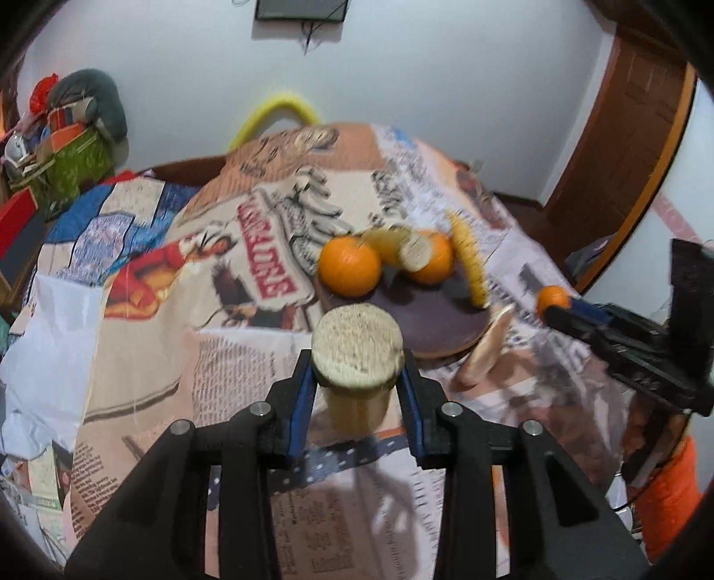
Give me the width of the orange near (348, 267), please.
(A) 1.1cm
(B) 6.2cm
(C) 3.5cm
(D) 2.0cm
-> (B) 6.2cm
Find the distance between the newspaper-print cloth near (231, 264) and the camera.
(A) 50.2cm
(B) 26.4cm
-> (B) 26.4cm
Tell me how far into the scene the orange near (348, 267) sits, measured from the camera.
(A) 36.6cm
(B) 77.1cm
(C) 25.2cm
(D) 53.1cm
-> (C) 25.2cm
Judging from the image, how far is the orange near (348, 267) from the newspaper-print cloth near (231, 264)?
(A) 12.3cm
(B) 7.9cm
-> (A) 12.3cm
